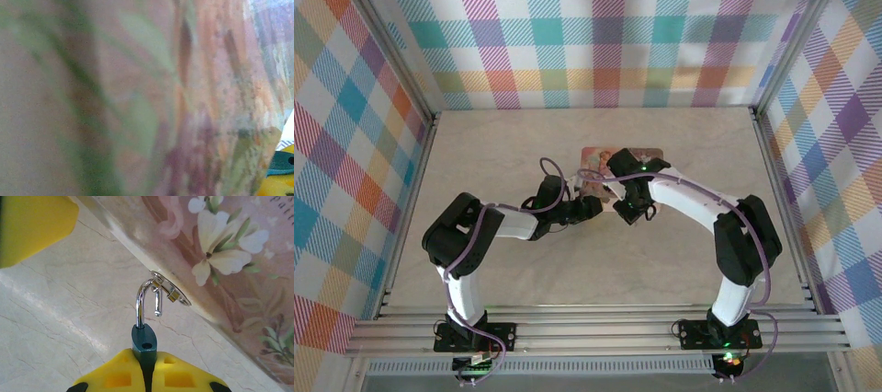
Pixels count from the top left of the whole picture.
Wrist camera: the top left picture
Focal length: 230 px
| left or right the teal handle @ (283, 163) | right |
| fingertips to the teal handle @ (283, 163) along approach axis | 25 millimeters |
